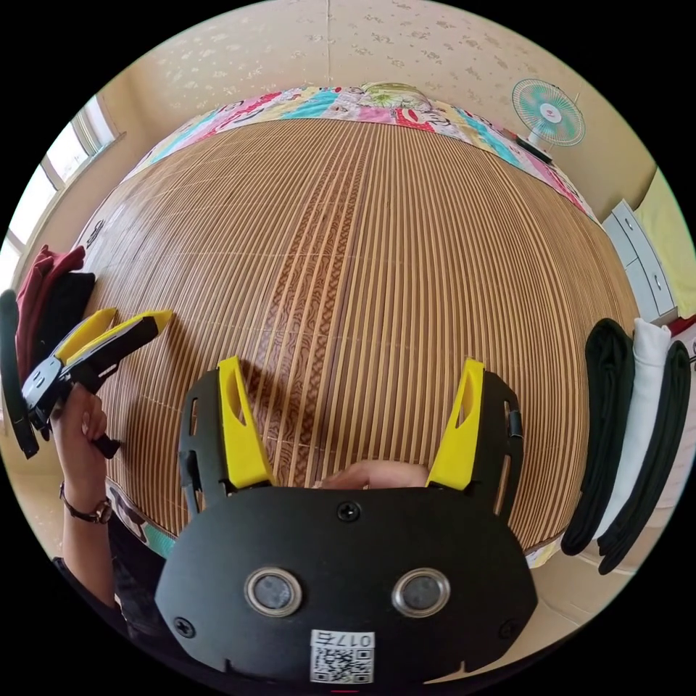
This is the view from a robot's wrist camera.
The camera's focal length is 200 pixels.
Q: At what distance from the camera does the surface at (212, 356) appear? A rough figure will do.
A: about 15 centimeters
